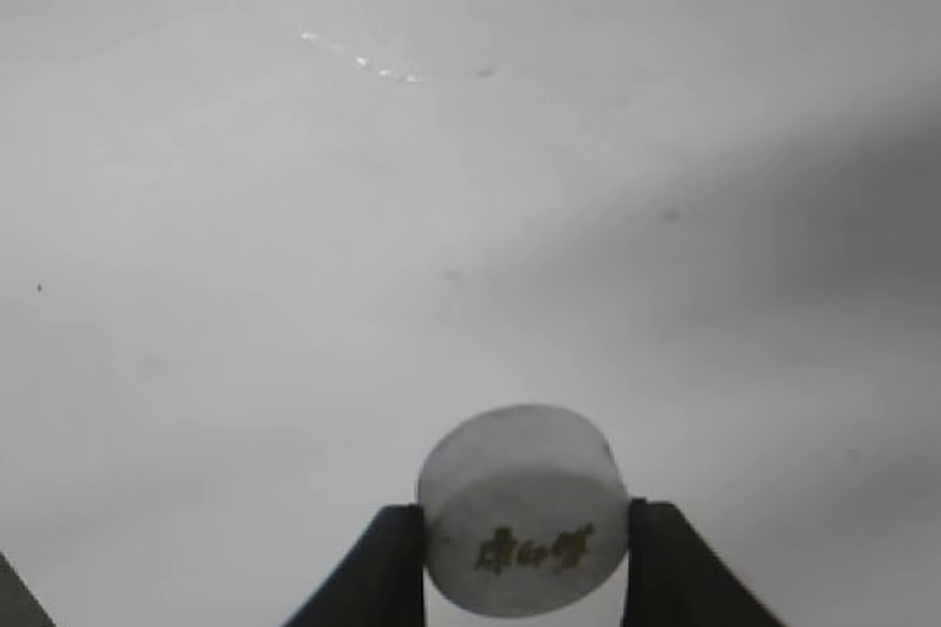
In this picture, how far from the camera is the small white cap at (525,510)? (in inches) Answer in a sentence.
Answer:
The small white cap at (525,510) has a depth from the camera of 4.2 in.
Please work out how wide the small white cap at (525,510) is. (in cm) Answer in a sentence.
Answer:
The real width of the small white cap at (525,510) is roughly 2.6 cm.
